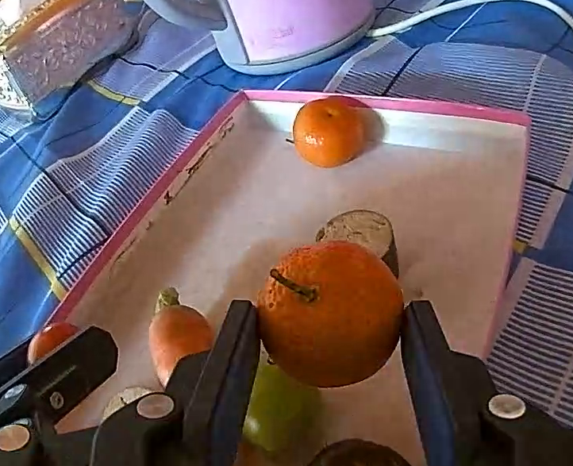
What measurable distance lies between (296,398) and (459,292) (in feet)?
0.289

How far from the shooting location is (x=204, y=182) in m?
0.295

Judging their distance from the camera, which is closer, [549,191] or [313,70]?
[549,191]

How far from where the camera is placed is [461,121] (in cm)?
24.9

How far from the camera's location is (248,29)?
0.349m

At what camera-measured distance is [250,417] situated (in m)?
0.169

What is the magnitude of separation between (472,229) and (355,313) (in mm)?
138

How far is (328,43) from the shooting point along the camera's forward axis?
35.6 centimetres

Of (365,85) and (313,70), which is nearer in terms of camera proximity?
(365,85)

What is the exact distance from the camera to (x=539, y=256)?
0.212 meters

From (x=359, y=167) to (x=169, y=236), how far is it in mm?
116

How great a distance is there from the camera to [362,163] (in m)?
0.278

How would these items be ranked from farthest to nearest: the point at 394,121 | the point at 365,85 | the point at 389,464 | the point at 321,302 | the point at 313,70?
the point at 313,70, the point at 365,85, the point at 394,121, the point at 389,464, the point at 321,302

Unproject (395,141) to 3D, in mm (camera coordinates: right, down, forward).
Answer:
(64, -53, 279)

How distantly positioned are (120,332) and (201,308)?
0.047 metres

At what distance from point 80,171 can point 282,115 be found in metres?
0.175

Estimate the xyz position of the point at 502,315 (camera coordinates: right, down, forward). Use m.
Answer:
(0.094, 0.038, 0.199)

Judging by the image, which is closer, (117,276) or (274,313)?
(274,313)

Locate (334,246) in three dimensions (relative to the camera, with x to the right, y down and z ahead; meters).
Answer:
(0.012, 0.004, 0.125)

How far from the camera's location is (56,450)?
74 mm

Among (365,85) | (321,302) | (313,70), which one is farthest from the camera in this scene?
(313,70)

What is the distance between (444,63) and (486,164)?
10.8 cm

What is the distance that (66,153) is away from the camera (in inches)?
15.14
